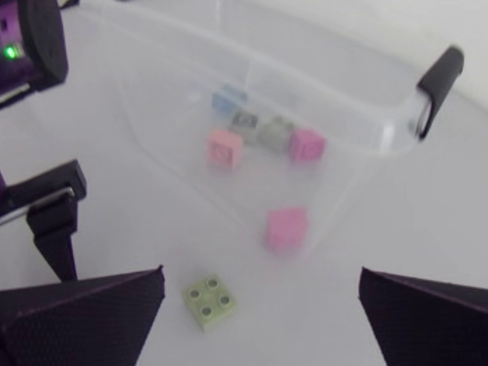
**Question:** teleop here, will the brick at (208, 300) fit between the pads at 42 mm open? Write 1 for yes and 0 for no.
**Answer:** 1

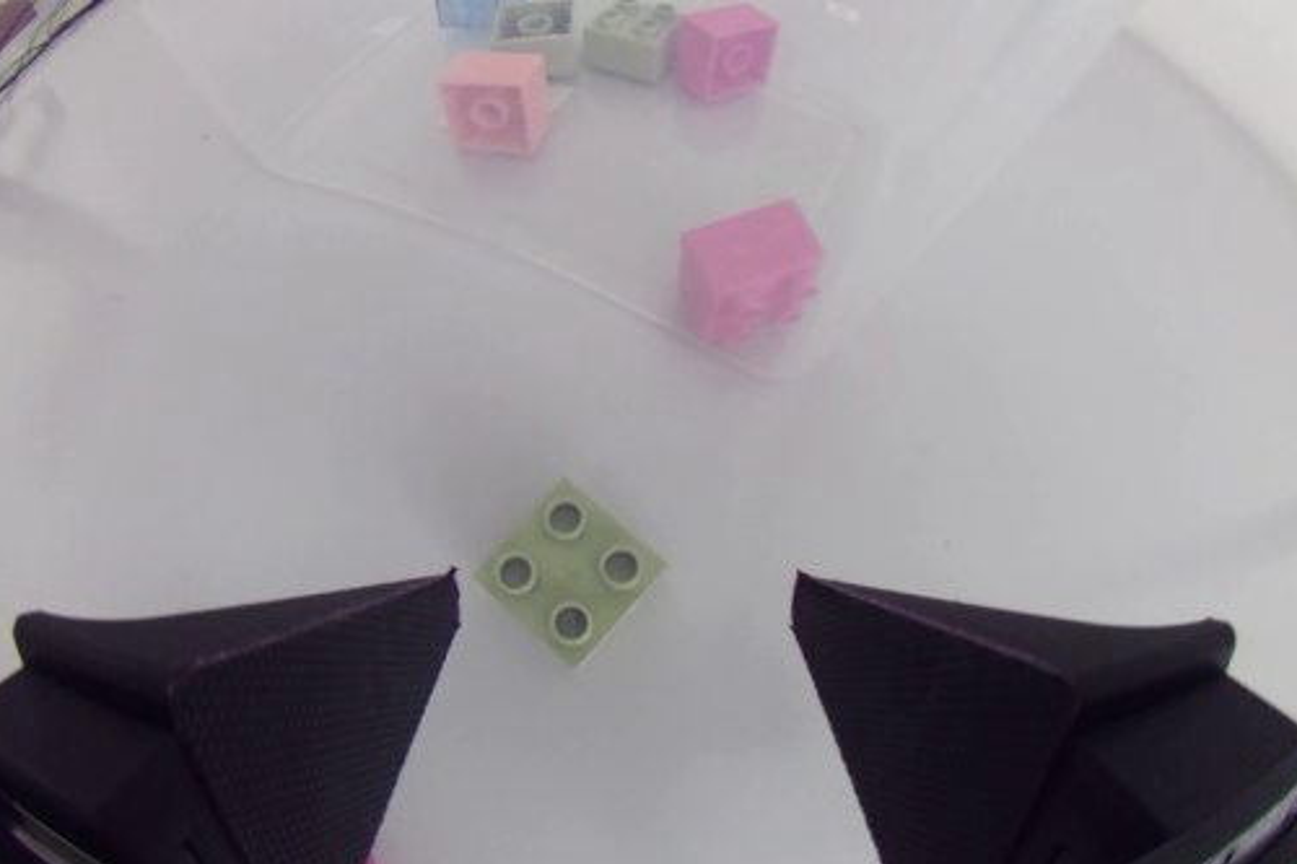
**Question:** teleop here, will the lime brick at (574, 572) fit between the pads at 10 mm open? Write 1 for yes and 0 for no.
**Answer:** 0

